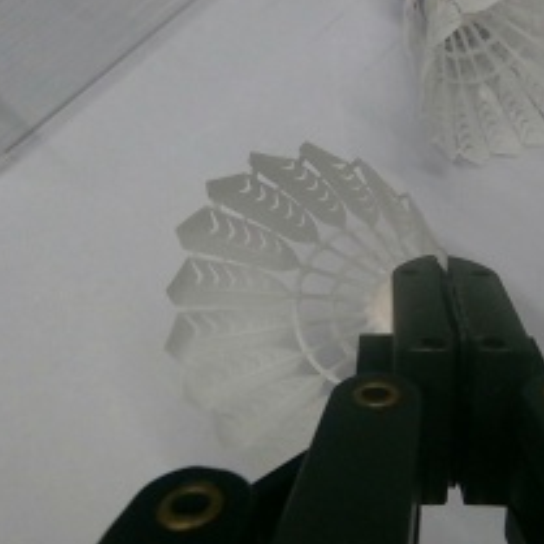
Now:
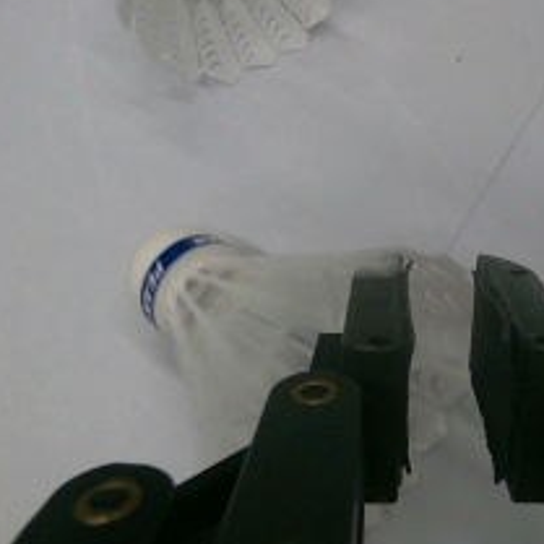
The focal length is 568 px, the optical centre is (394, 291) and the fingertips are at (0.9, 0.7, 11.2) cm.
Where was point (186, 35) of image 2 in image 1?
[448, 118]
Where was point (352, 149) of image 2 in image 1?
out of view
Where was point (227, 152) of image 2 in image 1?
[475, 229]
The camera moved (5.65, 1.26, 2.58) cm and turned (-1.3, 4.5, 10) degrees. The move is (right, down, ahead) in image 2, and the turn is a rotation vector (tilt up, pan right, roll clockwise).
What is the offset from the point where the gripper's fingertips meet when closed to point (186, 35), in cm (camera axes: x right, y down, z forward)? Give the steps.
Same point in image 1: (448, 118)
Lens distortion: small
With the camera's turn undone = (448, 118) rotated by (1.3, -4.5, -10) degrees = (372, 101)
Disparity in x = 372 - 186 = 186 px
Pixels from centre = 372 - 394 = -22 px
Depth = (focal length · move right - pixels from centre · move ahead) / disparity = (568 · 5.65 - (-22) · 2.58) / 186 = (3209.2 - (-56.76)) / 186 = 3265.96 / 186 = 17.6 cm
Right of the camera = (x - centre x) · depth / focal length = (186 - 394) · 17.6 / 568 = -6.4 cm
Down from the camera = (y - centre y) · depth / focal length = (35 - 291) · 17.6 / 568 = -7.9 cm
From the fingertips = (right, down, depth) - fingertips = (-6.4, -7.9, 17.6) - (0.9, 0.7, 11.2) = (-7.3, -8.6, 6.4) cm
Would the fingertips close on that exact spot? no
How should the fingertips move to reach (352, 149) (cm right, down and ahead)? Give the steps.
Same point in image 1: out of view, so can't triangulate
Depth ≈ 16.1 cm
Right of the camera = (x - centre x) · depth / focal length = (352 - 394) · 16.1 / 568 = -1.2 cm
Down from the camera = (y - centre y) · depth / focal length = (149 - 291) · 16.1 / 568 = -4.0 cm
From the fingertips = (right, down, depth) - fingertips = (-1.2, -4.0, 16.1) - (0.9, 0.7, 11.2) = (-2.1, -4.7, 4.9) cm
Would the fingertips close on that exact spot? no
